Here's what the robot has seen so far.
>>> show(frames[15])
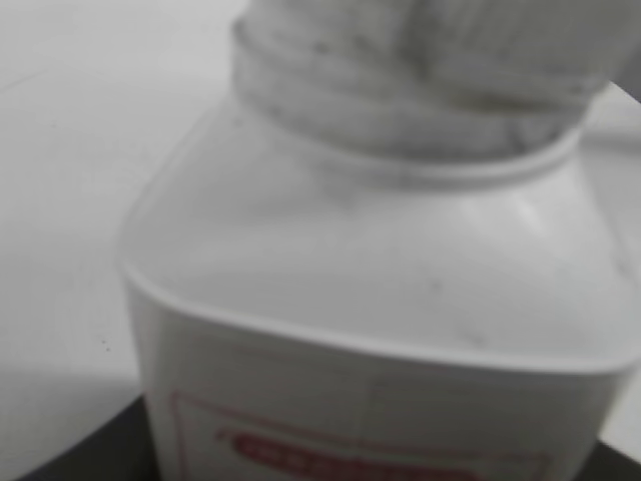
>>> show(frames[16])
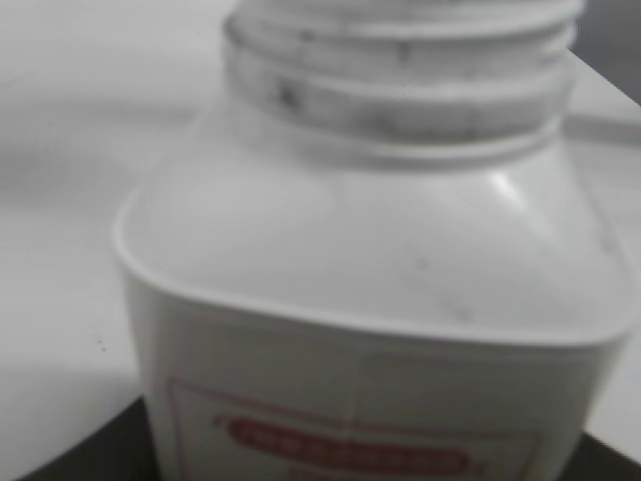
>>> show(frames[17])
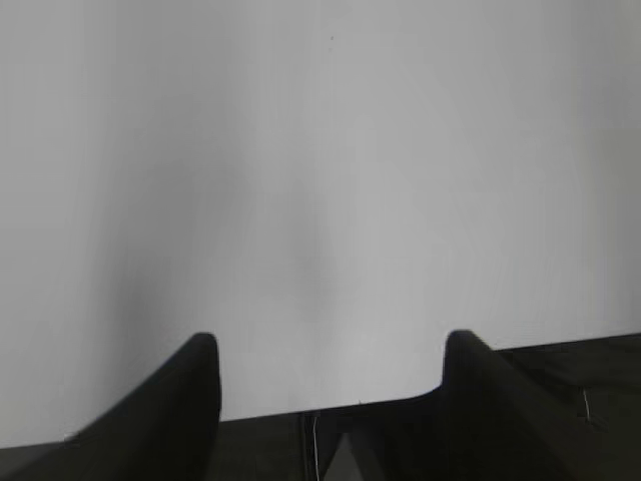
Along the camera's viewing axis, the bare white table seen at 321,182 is 0.357 m out.
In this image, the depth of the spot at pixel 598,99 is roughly 0.375 m.
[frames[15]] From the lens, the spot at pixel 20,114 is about 0.250 m away.
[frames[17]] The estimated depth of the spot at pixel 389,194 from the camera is 0.358 m.
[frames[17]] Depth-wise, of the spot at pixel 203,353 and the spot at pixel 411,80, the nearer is the spot at pixel 203,353.
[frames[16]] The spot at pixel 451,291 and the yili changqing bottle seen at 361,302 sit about 0.034 m from each other.
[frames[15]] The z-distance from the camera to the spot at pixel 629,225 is 0.239 m.
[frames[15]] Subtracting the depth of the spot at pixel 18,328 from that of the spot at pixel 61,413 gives -0.020 m.
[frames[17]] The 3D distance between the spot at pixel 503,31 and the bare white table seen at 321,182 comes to 0.183 m.
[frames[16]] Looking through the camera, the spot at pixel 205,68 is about 0.331 m away.
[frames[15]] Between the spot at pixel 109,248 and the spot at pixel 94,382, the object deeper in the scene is the spot at pixel 109,248.
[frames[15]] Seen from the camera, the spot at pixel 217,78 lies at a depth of 0.321 m.
